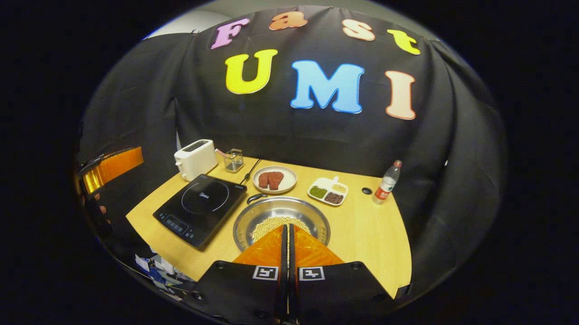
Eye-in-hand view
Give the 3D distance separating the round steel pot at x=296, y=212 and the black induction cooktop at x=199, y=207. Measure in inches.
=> 13.7 in
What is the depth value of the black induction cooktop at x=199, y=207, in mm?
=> 422 mm
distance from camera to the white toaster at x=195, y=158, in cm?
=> 60.8 cm
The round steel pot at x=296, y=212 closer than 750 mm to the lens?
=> yes
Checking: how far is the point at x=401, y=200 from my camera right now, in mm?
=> 722 mm
